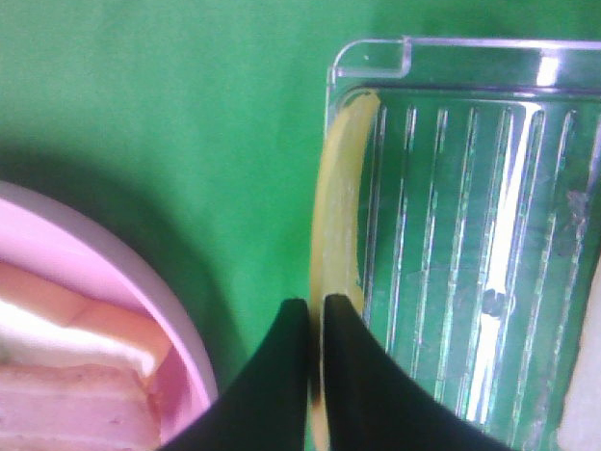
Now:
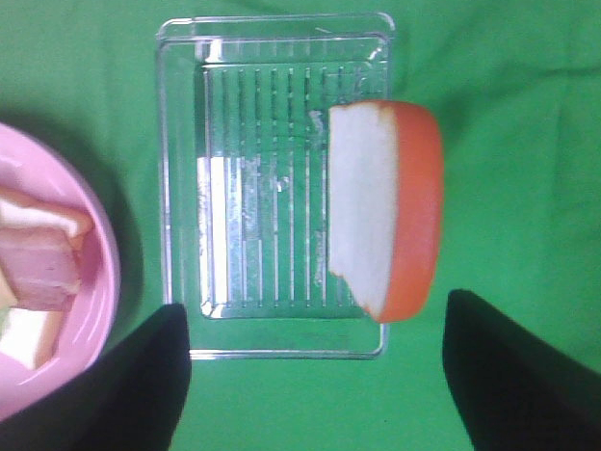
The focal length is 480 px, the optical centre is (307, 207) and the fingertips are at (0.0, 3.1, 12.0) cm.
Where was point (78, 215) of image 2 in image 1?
[154, 337]
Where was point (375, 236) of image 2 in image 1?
out of view
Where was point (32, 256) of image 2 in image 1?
[83, 406]
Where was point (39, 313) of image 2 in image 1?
out of view
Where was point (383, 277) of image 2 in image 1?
out of view
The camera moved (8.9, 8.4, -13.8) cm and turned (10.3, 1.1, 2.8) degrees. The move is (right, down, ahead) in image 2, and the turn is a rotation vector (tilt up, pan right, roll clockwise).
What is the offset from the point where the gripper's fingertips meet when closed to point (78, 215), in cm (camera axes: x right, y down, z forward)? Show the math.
Match in image 1: (154, 337)
Lens distortion: small
Without the rotation = (154, 337) rotated by (-10.3, -1.1, -2.8) degrees = (142, 445)
Disparity in y = 445 - 215 = 230 px
Pixels from centre = 445 - 207 = 238 px
Depth = (focal length × move down - pixels from centre × move ahead) / disparity = (480 × 8.4 - 238 × (-13.8)) / 230 = (4032 - (-3284.4)) / 230 = 7316.4 / 230 = 31.8 cm
Right of the camera ≈ -15.0 cm
Down from the camera ≈ 0.5 cm
From the fingertips = (right, down, depth) - fingertips = (-15.0, 0.5, 31.8) - (0.0, 3.1, 12.0) = (-15.0, -2.6, 19.8) cm
Is that point where the fingertips would close? no
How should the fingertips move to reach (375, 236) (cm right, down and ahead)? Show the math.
Match in image 1: out of view, so can't triangulate
Estimated depth ≈ 20.8 cm
Right of the camera = (x - centre x) × depth / focal length = (375 - 307) × 20.8 / 480 = 2.9 cm
Down from the camera = (y - centre y) × depth / focal length = (236 - 207) × 20.8 / 480 = 1.3 cm
From the fingertips = (right, down, depth) - fingertips = (2.9, 1.3, 20.8) - (0.0, 3.1, 12.0) = (2.9, -1.8, 8.8) cm
Is that point where the fingertips would close? no
